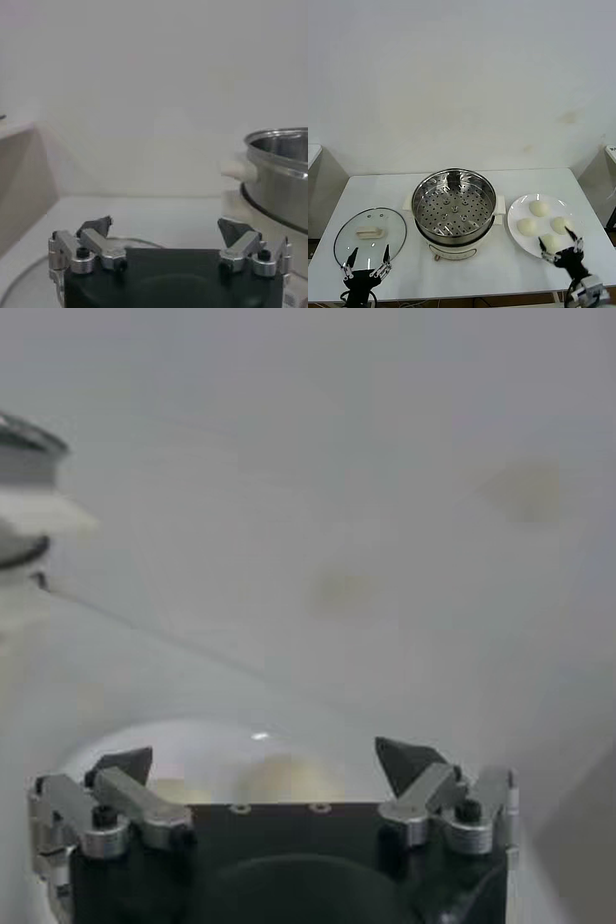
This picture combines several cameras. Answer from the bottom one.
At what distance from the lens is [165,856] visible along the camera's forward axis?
138mm

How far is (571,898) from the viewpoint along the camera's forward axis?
67.4cm

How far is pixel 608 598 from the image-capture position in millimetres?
630

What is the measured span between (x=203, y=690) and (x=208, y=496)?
0.232m

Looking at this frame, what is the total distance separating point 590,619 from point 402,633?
198 mm

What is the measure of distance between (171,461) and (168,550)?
105 mm

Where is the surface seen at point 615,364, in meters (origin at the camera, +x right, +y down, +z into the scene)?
(0.306, -0.253, 0.595)

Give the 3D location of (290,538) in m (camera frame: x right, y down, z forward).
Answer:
(-0.022, -0.090, 0.643)

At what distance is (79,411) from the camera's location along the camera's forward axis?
2.113ft

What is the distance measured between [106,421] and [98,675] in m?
0.316

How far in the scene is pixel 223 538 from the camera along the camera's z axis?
25.46 inches

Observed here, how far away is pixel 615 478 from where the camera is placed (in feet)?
2.006

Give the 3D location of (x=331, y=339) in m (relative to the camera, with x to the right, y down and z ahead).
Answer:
(0.025, -0.306, 0.620)

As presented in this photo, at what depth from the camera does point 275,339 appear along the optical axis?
624 millimetres

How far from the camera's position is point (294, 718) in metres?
0.667

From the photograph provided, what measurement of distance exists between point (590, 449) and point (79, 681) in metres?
0.571

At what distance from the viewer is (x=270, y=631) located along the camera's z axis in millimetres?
658

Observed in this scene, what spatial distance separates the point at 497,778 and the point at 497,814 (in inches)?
0.82
